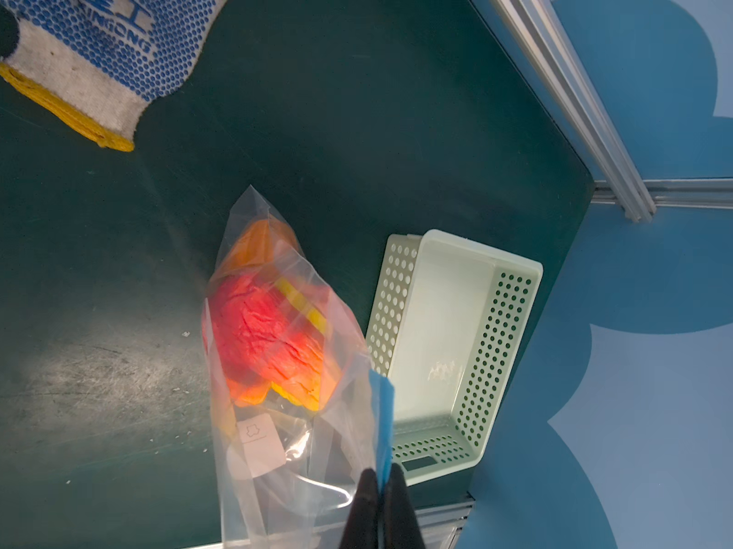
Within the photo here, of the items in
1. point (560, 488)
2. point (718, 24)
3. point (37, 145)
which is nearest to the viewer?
point (37, 145)

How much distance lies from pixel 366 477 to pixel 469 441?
51.0 cm

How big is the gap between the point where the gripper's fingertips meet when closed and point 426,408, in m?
0.468

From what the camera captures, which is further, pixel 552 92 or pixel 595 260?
pixel 595 260

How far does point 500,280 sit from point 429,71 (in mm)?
297

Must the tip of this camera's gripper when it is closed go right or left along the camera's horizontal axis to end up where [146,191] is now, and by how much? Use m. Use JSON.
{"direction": "left", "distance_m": 0.194}

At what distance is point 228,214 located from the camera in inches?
12.36

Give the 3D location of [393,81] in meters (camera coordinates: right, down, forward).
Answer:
(0.031, -0.202, 0.361)

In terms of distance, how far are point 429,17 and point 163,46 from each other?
0.273m

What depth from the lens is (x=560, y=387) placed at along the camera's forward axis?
0.582 metres

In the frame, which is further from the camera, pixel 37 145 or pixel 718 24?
pixel 718 24

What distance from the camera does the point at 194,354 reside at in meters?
0.329

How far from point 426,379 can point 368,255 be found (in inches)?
9.15

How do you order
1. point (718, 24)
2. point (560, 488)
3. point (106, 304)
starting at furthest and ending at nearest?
1. point (560, 488)
2. point (718, 24)
3. point (106, 304)

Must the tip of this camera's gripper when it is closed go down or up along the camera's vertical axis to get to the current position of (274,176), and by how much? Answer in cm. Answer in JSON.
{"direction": "up", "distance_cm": 14.9}

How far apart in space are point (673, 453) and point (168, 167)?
757mm

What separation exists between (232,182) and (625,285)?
2.145 ft

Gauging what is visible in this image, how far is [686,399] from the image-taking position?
17.58 inches

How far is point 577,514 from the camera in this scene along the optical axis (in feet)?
1.683

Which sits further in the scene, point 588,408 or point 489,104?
point 588,408

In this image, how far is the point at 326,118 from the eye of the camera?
1.104 ft

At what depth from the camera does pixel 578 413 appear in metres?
0.548

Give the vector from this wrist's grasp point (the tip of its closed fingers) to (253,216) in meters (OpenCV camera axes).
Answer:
(-0.118, -0.111, 0.229)

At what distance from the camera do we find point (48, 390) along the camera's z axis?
0.278 m

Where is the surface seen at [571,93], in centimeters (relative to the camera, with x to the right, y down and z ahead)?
(25.6, -21.0, 38.9)

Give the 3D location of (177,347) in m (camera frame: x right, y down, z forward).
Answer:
(-0.193, 0.072, 0.320)

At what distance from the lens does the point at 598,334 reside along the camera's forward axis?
55.5cm
